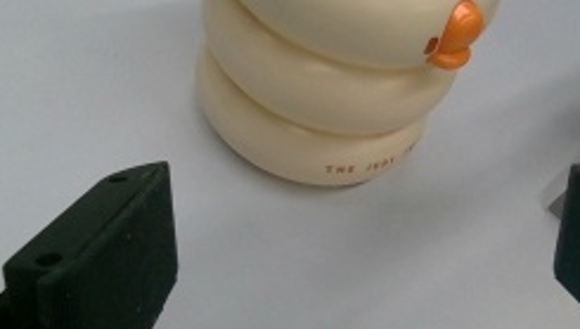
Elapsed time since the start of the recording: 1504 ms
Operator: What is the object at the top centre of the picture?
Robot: It is a glossy cream object with stacked, rounded tiers and an orange protrusion.
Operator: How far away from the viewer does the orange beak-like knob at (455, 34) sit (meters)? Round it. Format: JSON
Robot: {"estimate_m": 0.15}
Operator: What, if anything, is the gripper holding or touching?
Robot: Nothing.
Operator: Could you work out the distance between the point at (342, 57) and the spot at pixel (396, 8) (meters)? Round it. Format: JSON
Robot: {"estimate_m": 0.02}
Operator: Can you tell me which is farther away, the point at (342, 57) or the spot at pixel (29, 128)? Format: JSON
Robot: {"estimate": "spot at pixel (29, 128)"}
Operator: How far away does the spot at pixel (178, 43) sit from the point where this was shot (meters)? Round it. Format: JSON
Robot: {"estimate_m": 0.26}
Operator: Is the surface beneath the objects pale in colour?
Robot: Yes, it is.
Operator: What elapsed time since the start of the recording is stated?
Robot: 1504 ms
